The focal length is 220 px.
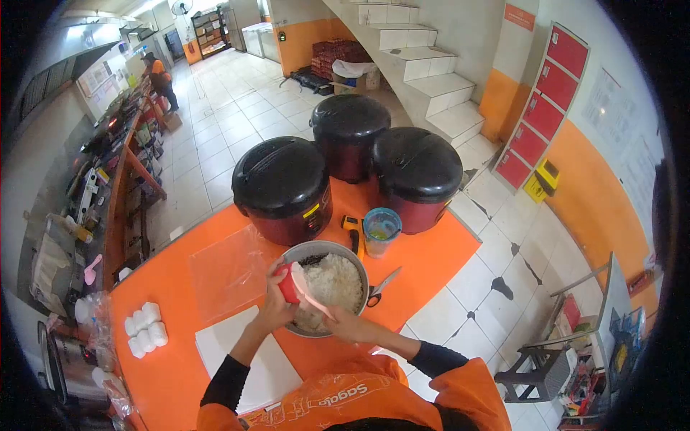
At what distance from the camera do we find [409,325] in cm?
125.5

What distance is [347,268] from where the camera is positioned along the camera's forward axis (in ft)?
1.746

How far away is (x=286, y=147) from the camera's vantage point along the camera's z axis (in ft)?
1.668

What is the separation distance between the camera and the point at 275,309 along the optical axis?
15.23 inches

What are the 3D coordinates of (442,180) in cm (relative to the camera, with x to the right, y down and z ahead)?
(30.3, -9.4, 55.3)

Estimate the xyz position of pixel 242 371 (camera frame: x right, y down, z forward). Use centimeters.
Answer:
(-17.2, 30.2, 31.8)

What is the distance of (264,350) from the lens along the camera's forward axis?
513mm

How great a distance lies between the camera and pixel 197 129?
2.426 meters

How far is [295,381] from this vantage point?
451mm

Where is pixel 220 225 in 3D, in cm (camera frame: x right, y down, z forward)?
(-39.7, 4.1, 71.7)

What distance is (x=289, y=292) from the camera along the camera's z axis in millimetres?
397

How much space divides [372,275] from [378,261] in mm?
44

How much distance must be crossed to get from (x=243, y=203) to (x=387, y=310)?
0.472 metres

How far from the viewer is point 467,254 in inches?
24.06
